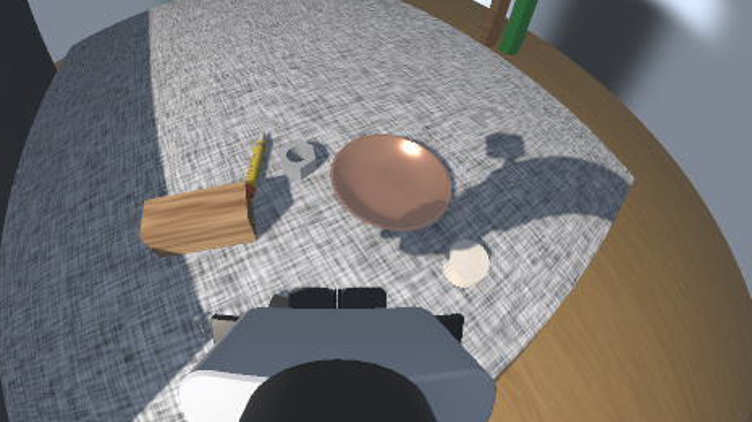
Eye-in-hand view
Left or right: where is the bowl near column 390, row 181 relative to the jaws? Right
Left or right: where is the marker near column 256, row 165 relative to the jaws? Left
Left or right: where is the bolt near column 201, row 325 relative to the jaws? Left
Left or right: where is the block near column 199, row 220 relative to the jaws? Left
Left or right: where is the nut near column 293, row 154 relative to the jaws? Left
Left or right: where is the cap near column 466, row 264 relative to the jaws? Right
